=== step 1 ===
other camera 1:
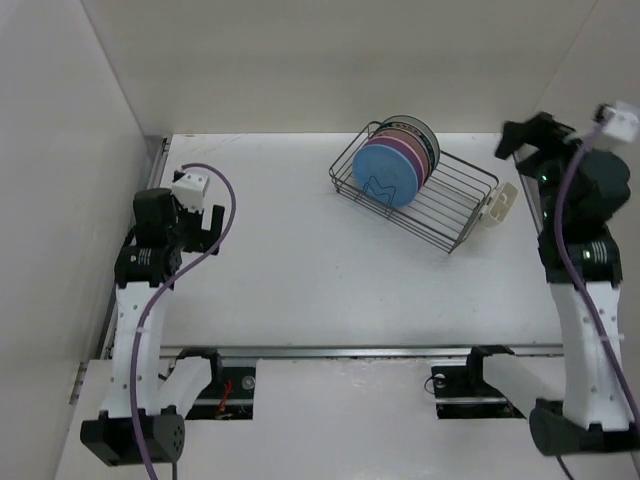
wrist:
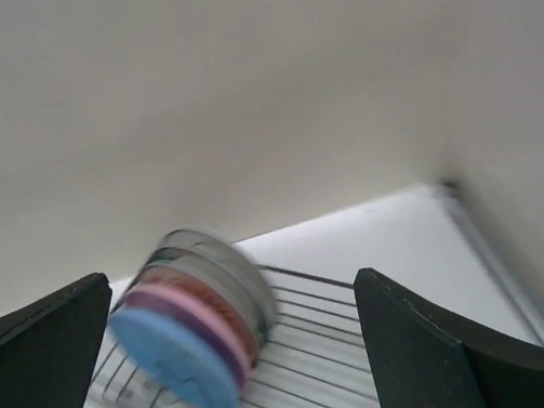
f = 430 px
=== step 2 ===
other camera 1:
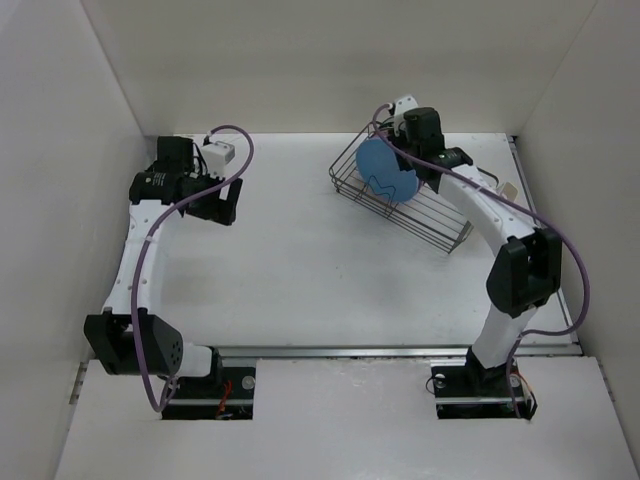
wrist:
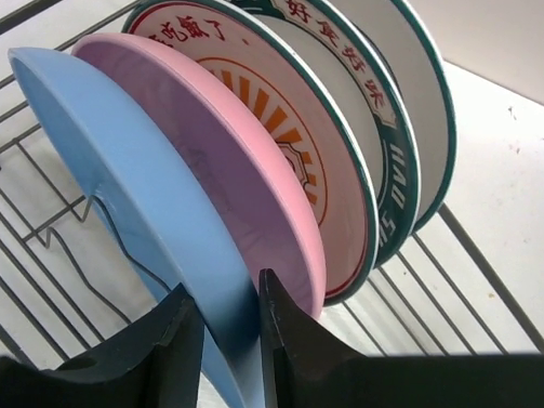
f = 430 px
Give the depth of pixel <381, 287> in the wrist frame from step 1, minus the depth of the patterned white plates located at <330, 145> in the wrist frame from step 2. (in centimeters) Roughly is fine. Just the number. -7
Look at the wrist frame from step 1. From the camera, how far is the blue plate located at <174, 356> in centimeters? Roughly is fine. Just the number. 46
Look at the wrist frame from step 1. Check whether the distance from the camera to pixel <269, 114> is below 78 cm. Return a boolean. true
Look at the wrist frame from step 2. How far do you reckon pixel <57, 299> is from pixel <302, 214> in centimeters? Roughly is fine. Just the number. 23
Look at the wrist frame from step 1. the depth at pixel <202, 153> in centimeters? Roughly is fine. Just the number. 65
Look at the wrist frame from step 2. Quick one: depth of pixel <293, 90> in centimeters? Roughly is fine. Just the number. 19
